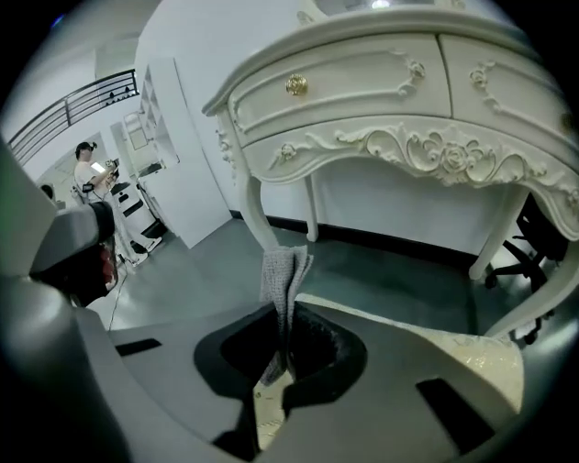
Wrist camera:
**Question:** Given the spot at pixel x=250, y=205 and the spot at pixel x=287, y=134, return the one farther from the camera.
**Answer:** The spot at pixel x=250, y=205

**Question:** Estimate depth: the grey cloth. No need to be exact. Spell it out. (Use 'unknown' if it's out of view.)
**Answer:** One hundred five millimetres

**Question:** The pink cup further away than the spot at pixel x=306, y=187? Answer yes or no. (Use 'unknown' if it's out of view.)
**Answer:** unknown

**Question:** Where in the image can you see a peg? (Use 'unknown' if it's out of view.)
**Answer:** unknown

